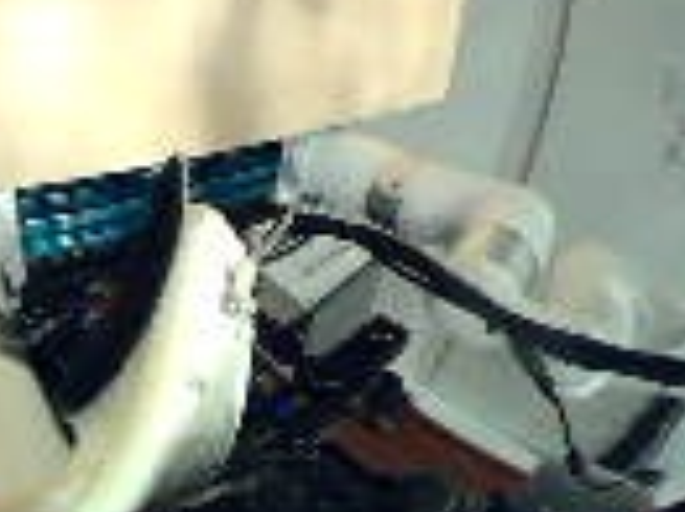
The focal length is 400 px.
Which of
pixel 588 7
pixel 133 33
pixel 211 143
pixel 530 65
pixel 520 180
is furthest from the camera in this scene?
pixel 520 180

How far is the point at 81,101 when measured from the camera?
0.729 feet

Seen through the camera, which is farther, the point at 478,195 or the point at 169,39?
the point at 478,195

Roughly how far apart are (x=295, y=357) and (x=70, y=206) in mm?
239

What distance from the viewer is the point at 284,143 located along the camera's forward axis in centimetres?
49.6

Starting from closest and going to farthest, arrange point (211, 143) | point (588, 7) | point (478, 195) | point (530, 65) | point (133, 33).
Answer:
point (133, 33) → point (211, 143) → point (478, 195) → point (588, 7) → point (530, 65)

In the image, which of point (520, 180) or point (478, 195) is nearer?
point (478, 195)

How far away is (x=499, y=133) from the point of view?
113.4 cm

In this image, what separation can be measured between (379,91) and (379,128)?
799mm

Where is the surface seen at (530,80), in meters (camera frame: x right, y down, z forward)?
(0.547, -0.425, 1.019)

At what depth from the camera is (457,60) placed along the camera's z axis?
3.546 ft

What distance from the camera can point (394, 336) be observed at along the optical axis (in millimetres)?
343

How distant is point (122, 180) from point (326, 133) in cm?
25.8

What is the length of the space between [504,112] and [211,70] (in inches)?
40.14

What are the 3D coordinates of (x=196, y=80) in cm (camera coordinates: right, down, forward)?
(-11.9, -13.7, 28.9)

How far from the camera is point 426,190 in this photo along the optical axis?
0.443 meters

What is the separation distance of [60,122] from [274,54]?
0.211 meters

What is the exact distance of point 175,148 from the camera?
0.314 m

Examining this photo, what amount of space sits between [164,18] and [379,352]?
0.991 feet

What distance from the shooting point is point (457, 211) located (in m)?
0.430

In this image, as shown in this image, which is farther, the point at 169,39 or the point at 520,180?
the point at 520,180

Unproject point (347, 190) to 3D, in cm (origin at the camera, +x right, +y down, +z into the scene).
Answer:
(0.7, -7.6, 48.6)

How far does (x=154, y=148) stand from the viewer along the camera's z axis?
0.297 meters
